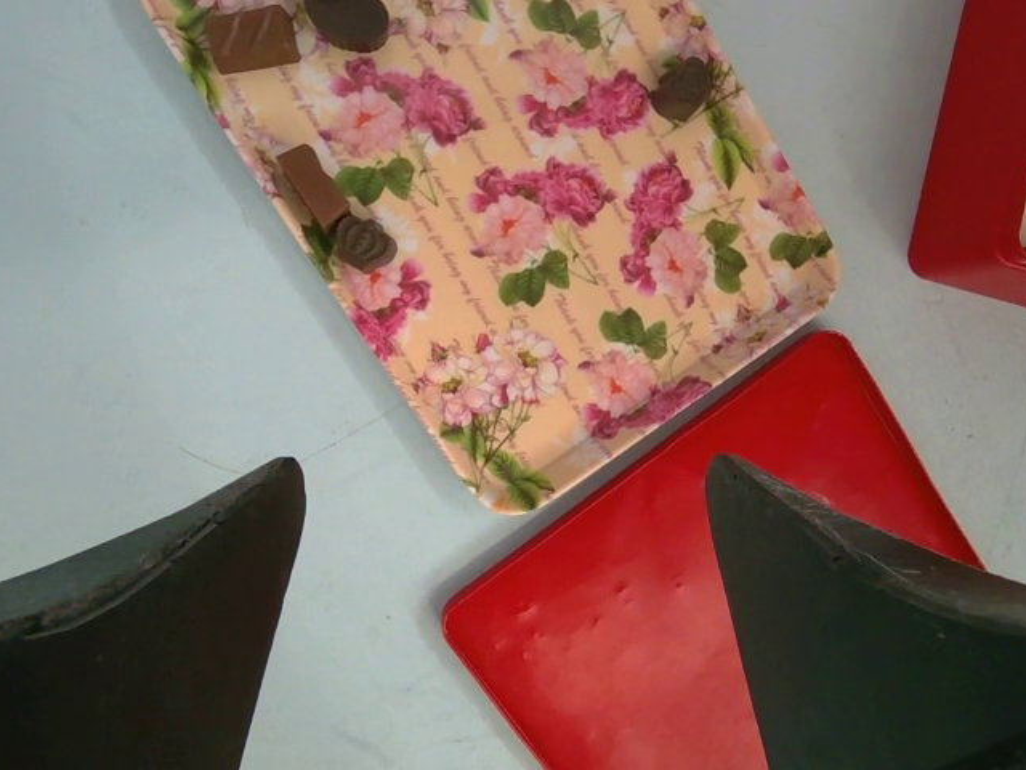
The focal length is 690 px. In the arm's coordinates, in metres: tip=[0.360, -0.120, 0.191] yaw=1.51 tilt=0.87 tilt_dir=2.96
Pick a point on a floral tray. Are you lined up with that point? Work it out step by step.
Floral tray: at (616, 257)
Spot straight below the gripper: (457, 415)
Offset right in the picture ~ 0.078 m
Offset up in the picture ~ 0.076 m
Picture right, in the arm's axes = (cos(yaw), sin(yaw)) = (cos(1.51), sin(1.51)) = (0.061, 0.998)
Picture up, in the arm's axes = (-sin(yaw), cos(yaw)) = (-0.998, 0.061)
Move = offset right * picture right + offset up * picture up = 0.078 * (0.061, 0.998) + 0.076 * (-0.998, 0.061) = (-0.071, 0.082) m
Target = tip + move = (0.360, -0.120) + (-0.071, 0.082) = (0.289, -0.038) m
Distance to move = sqrt((-0.071)**2 + 0.082**2) = 0.108 m
Lined up (within 0.02 m)? 0.108 >= 0.02, so no
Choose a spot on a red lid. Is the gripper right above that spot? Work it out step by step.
Red lid: at (587, 629)
Spot straight below the gripper: (457, 415)
Offset right in the picture ~ 0.065 m
Offset up in the picture ~ -0.107 m
Picture right, in the arm's axes = (cos(yaw), sin(yaw)) = (cos(1.51), sin(1.51)) = (0.061, 0.998)
Picture up, in the arm's axes = (-sin(yaw), cos(yaw)) = (-0.998, 0.061)
Move = offset right * picture right + offset up * picture up = 0.065 * (0.061, 0.998) + (-0.107) * (-0.998, 0.061) = (0.111, 0.058) m
Target = tip + move = (0.360, -0.120) + (0.111, 0.058) = (0.471, -0.062) m
Distance to move = sqrt(0.111**2 + 0.058**2) = 0.125 m
Lined up (within 0.02 m)? 0.125 >= 0.02, so no
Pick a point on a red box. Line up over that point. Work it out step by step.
Red box: at (970, 255)
Spot straight below the gripper: (457, 415)
Offset right in the picture ~ 0.240 m
Offset up in the picture ~ 0.074 m
Picture right, in the arm's axes = (cos(yaw), sin(yaw)) = (cos(1.51), sin(1.51)) = (0.061, 0.998)
Picture up, in the arm's axes = (-sin(yaw), cos(yaw)) = (-0.998, 0.061)
Move = offset right * picture right + offset up * picture up = 0.240 * (0.061, 0.998) + 0.074 * (-0.998, 0.061) = (-0.059, 0.244) m
Target = tip + move = (0.360, -0.120) + (-0.059, 0.244) = (0.301, 0.124) m
Distance to move = sqrt((-0.059)**2 + 0.244**2) = 0.251 m
Lined up already (within 0.02 m)? 0.251 >= 0.02, so no
